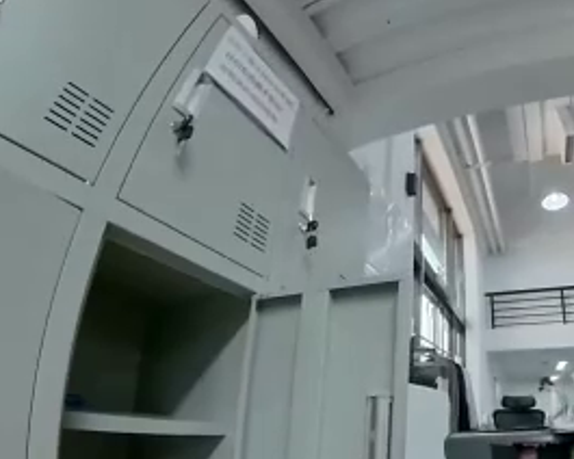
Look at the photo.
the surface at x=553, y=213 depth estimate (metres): 5.23
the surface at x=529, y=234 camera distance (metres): 5.54
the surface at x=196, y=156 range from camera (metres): 0.50
